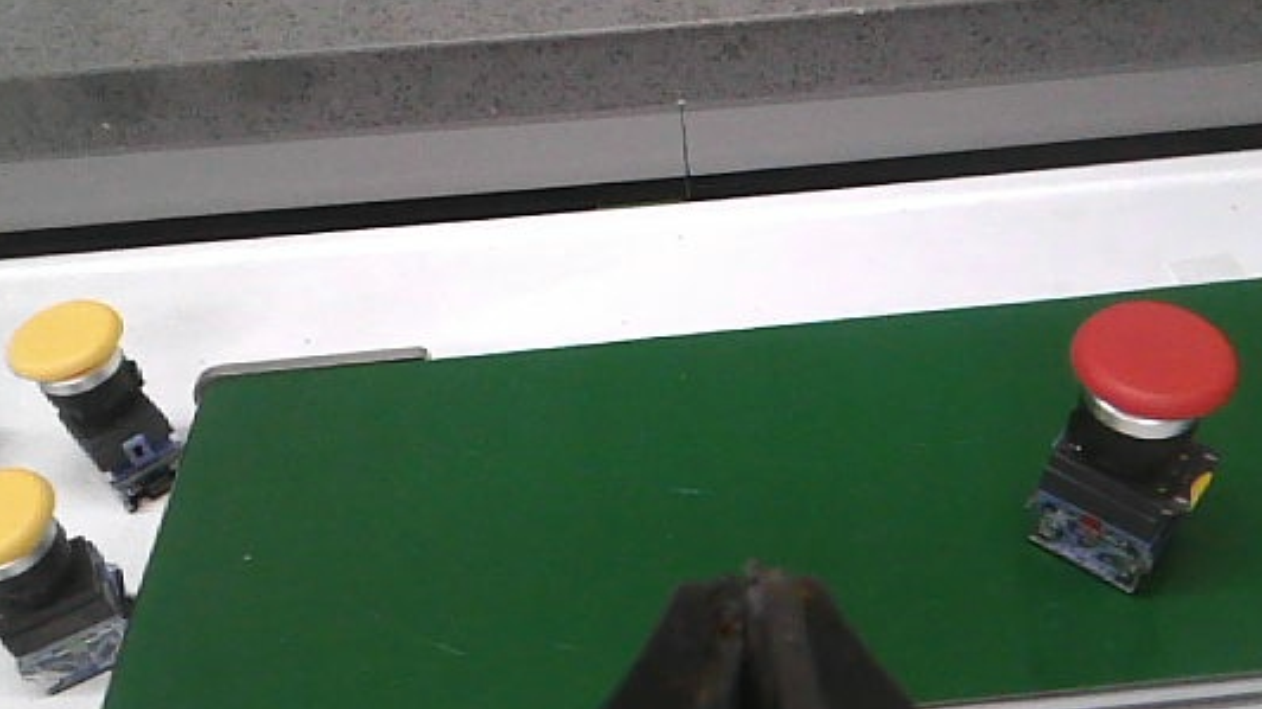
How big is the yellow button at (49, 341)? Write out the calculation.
True span ≈ 3.7 cm
Opposite edges: (10, 341), (119, 341)
Span in pixels = 119 − 10 = 109 px
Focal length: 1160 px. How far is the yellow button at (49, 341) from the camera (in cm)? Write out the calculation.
Depth = focal length × true span ÷ span in pixels = 1160 × 3.7 ÷ 109 = 39.4 cm
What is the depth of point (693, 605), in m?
0.107
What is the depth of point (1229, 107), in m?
0.566
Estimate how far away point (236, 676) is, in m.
0.319
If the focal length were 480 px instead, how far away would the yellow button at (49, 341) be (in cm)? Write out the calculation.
Depth = focal length × true span ÷ span in pixels = 480 × 3.7 ÷ 109 = 16.3 cm
